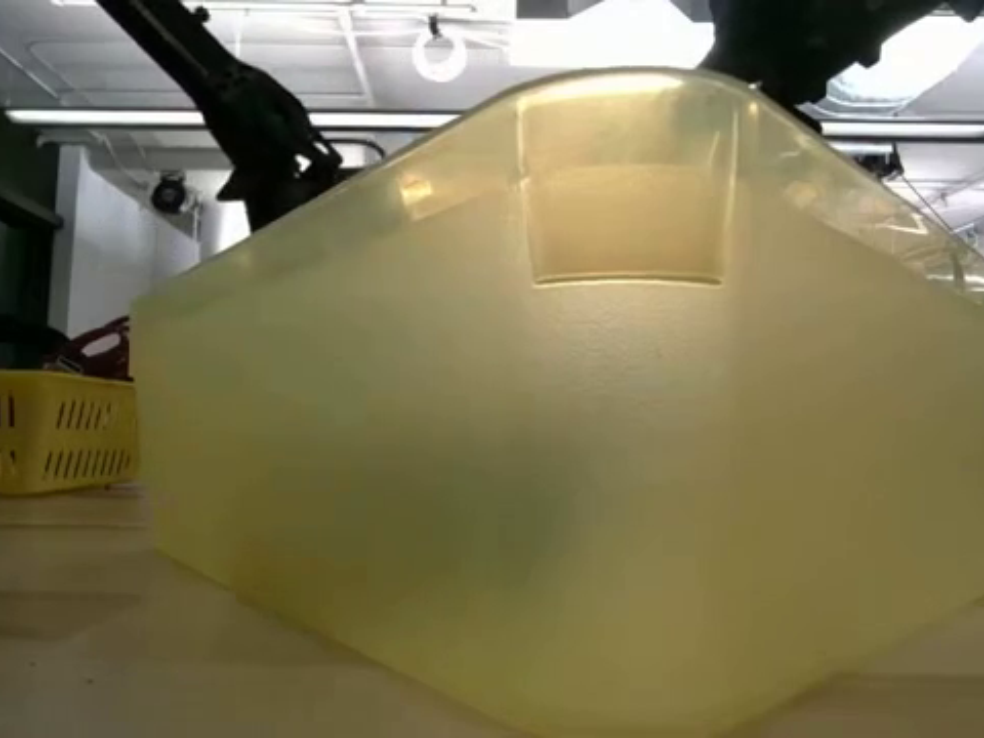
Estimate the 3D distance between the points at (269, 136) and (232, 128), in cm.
3.2
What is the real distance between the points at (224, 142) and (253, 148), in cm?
4.3
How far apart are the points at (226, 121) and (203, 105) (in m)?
0.027
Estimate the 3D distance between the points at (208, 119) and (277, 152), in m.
0.071
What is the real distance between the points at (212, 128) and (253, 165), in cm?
4.5
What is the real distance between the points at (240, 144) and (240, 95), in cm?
3.8
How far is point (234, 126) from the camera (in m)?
0.520
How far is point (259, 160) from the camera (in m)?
0.540
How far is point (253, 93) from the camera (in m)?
0.517
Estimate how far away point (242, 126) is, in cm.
51.2
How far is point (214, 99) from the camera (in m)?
0.513
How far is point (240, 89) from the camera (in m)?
0.512
